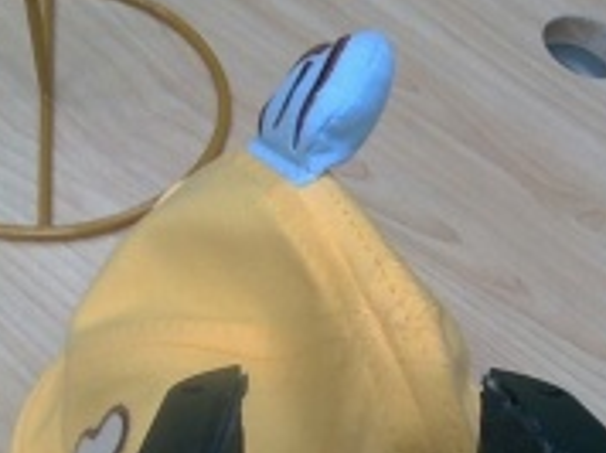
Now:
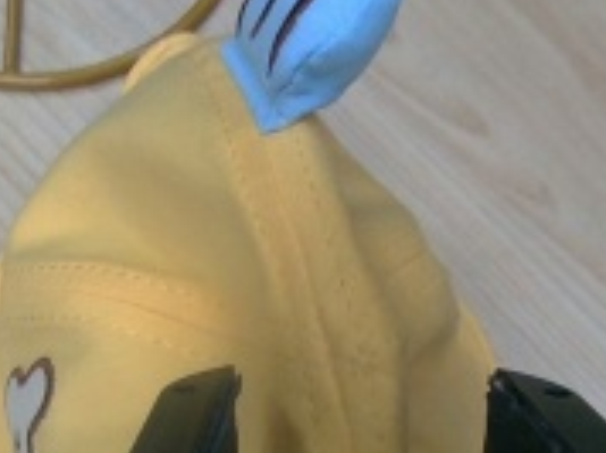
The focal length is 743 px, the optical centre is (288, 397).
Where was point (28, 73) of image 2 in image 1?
[59, 225]
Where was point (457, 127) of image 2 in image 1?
[433, 239]
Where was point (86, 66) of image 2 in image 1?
[109, 216]
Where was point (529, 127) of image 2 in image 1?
[495, 233]
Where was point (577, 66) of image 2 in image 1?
[525, 183]
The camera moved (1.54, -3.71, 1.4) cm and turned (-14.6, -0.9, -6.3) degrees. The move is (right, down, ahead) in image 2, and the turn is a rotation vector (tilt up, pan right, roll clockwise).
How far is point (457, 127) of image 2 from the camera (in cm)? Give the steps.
In image 1: (433, 239)
Lens distortion: small
Corrected for the turn = (433, 239) rotated by (14.6, 0.9, 6.3) degrees = (488, 44)
Parallax in y = 44 - 127 = -83 px
Pixels from centre = 44 - 397 = -353 px
Depth = (focal length · move down - pixels from centre · move ahead) / parallax = (743 · (-3.71) - (-353) · 1.4) / (-83) = (-2756.53 - (-494.2)) / (-83) = -2262.33 / (-83) = 27.3 cm
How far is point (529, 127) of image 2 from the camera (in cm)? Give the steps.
In image 1: (495, 233)
Lens distortion: small
Corrected for the turn = (495, 233) rotated by (14.6, 0.9, 6.3) degrees = (557, 45)
Parallax in y = 45 - 127 = -82 px
Pixels from centre = 45 - 397 = -352 px
Depth = (focal length · move down - pixels from centre · move ahead) / parallax = (743 · (-3.71) - (-352) · 1.4) / (-82) = (-2756.53 - (-492.8)) / (-82) = -2263.73 / (-82) = 27.6 cm
